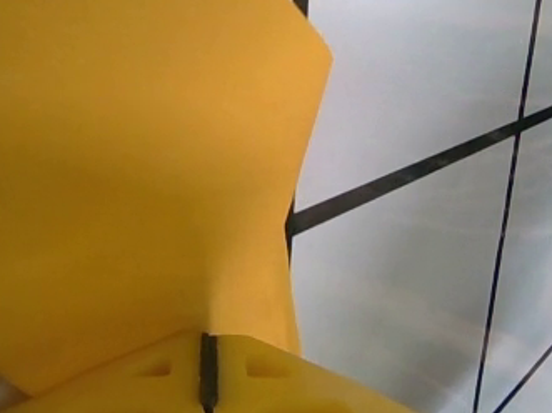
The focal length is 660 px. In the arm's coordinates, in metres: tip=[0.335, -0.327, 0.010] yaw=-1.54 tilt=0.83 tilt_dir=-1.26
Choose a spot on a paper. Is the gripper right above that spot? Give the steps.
Paper: at (2, 57)
Where the gripper would land: (198, 361)
Offset right in the picture ≈ -0.029 m
Offset up in the picture ≈ 0.048 m
Picture right, in the arm's axes = (cos(yaw), sin(yaw)) = (cos(-1.54), sin(-1.54)) = (0.031, -1.000)
Picture up, in the arm's axes = (-sin(yaw), cos(yaw)) = (1.000, 0.031)
Move = offset right * picture right + offset up * picture up = -0.029 * (0.031, -1.000) + 0.048 * (1.000, 0.031) = (0.047, 0.030) m
Target = tip + move = (0.335, -0.327) + (0.047, 0.030) = (0.382, -0.297) m
Length of the move = sqrt(0.047^2 + 0.030^2) = 0.056 m
Lined up (within 0.02 m)? 0.056 >= 0.02, so no
